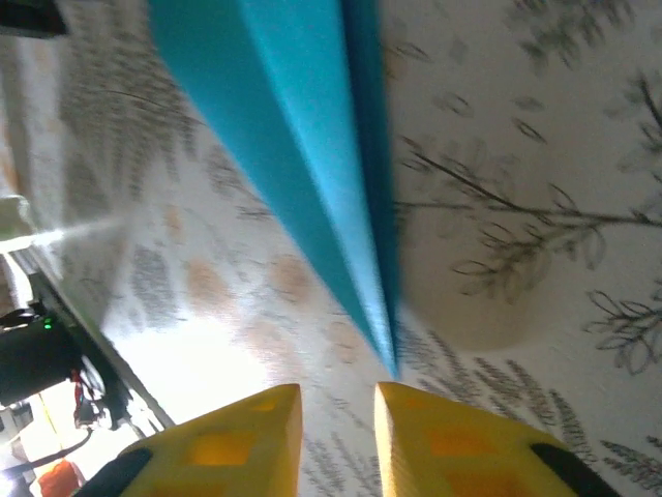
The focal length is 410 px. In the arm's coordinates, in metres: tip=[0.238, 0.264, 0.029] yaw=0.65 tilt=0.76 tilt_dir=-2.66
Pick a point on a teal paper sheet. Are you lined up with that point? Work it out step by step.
Teal paper sheet: pixel (281, 75)
Going straight down, the gripper lands at: (391, 363)
Error right in the picture: about -0.037 m
Error up in the picture: about 0.073 m
Picture right, in the arm's axes = (cos(yaw), sin(yaw)) = (cos(0.65), sin(0.65)) = (0.796, 0.605)
Picture up, in the arm's axes = (-sin(yaw), cos(yaw)) = (-0.605, 0.796)
Move = error right * picture right + error up * picture up = -0.037 * (0.796, 0.605) + 0.073 * (-0.605, 0.796) = (-0.074, 0.036) m
New position = tip + move = (0.238, 0.264) + (-0.074, 0.036) = (0.164, 0.300) m
Length of the move = sqrt((-0.074)^2 + 0.036^2) = 0.082 m
Lined up (within 0.02 m)? 0.082 >= 0.02, so no
